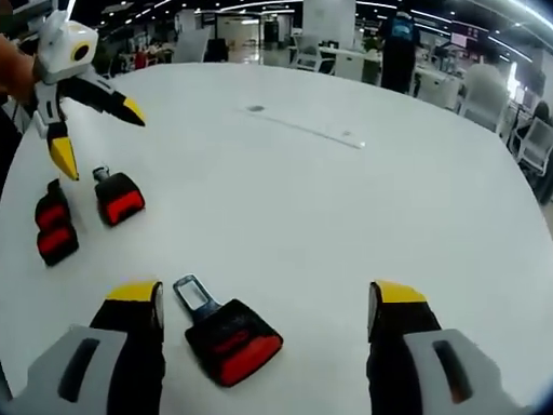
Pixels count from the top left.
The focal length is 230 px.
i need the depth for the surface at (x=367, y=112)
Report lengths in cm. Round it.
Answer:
50 centimeters
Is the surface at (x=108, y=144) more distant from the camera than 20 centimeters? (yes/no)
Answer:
yes
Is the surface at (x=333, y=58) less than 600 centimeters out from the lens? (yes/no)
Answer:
yes
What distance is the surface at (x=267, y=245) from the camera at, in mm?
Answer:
210 millimeters
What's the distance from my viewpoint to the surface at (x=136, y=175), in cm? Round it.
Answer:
29 centimeters
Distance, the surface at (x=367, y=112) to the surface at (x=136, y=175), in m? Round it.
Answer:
0.52 meters
